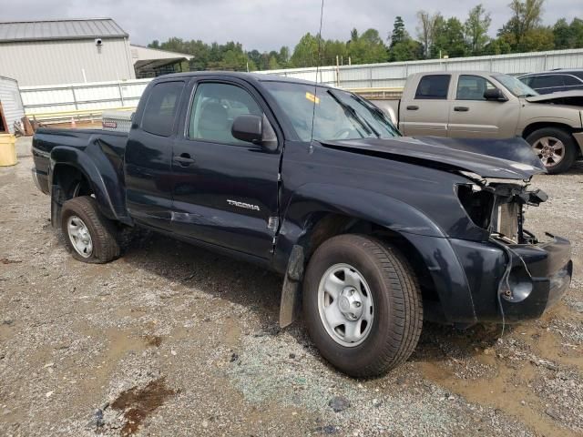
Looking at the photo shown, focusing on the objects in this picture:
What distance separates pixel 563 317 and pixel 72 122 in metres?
20.9

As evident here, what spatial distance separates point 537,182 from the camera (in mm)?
8078

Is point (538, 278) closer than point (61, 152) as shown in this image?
Yes

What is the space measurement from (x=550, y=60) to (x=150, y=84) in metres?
21.8

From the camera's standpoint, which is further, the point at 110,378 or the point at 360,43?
the point at 360,43

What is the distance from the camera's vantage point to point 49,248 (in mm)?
5543

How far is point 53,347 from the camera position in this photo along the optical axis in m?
3.30

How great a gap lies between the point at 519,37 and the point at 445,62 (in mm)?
39628

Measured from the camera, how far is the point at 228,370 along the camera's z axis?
2.96 m

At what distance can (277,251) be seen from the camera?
3.18 meters

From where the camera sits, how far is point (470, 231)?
2.45 m

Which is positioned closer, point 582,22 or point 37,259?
point 37,259

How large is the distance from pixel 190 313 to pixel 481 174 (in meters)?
2.43

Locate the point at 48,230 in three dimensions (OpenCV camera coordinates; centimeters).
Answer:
(-330, 17, 630)

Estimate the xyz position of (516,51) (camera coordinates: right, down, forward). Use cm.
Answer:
(2536, -1888, 5244)

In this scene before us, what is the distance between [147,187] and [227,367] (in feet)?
5.98

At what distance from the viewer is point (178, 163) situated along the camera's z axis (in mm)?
3727

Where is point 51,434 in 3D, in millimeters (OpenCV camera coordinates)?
(-1260, 1136, 2438)

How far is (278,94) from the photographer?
11.3ft

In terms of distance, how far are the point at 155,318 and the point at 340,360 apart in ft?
5.35

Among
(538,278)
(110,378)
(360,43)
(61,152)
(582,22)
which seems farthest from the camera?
(360,43)

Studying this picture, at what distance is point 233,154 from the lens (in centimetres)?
338

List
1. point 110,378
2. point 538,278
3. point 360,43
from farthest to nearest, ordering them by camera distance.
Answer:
point 360,43
point 110,378
point 538,278
